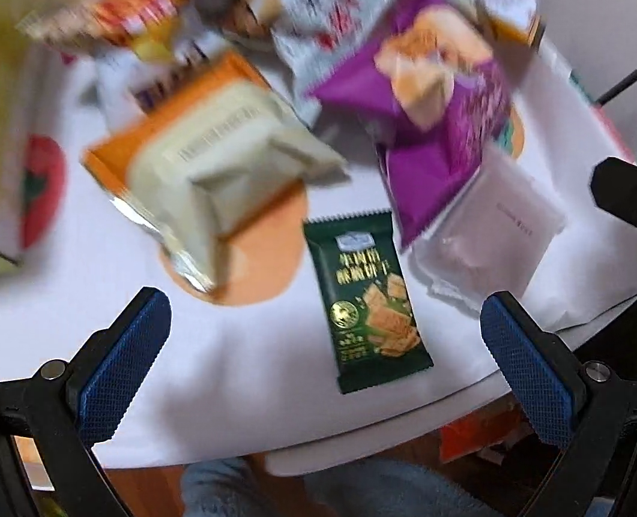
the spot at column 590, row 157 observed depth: 8.1 in
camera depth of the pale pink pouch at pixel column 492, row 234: 7.1 in
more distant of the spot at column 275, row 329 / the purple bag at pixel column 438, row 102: the spot at column 275, row 329
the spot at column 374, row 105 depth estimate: 6.2 in
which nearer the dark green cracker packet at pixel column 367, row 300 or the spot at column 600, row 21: the dark green cracker packet at pixel column 367, row 300
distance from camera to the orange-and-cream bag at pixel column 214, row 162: 5.9 in
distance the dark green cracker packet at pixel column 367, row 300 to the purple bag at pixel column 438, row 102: 4.1 in
